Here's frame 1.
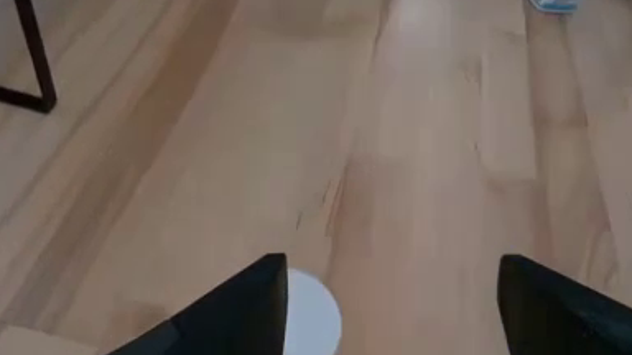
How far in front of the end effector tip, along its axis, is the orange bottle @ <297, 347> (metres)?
Roughly 0.06 m.
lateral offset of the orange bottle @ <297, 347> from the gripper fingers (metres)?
0.03 m left.
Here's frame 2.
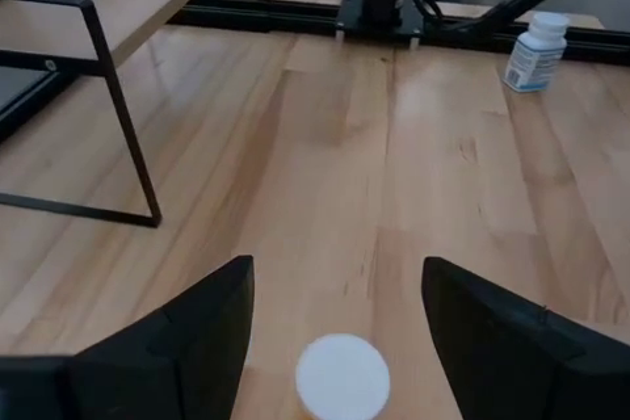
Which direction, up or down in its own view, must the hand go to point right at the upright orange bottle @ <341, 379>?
Down.
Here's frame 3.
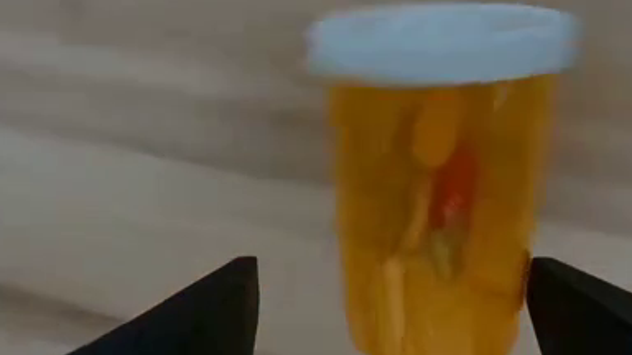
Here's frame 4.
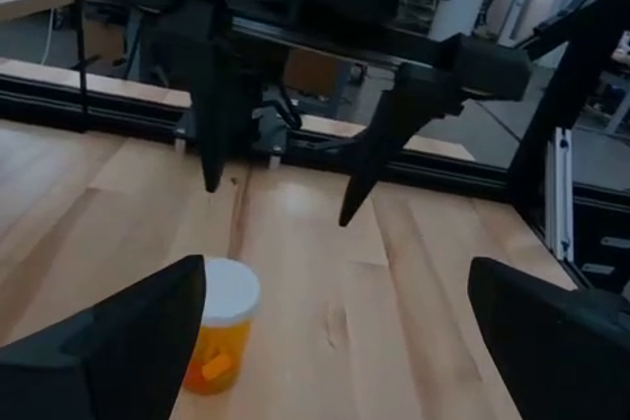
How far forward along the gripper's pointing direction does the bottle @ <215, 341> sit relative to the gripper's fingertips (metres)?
Roughly 0.08 m.
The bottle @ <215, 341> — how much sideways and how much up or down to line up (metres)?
0.06 m left, then 0.08 m down.
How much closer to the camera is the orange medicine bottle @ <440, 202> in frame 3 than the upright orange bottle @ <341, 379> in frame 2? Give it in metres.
0.09 m.
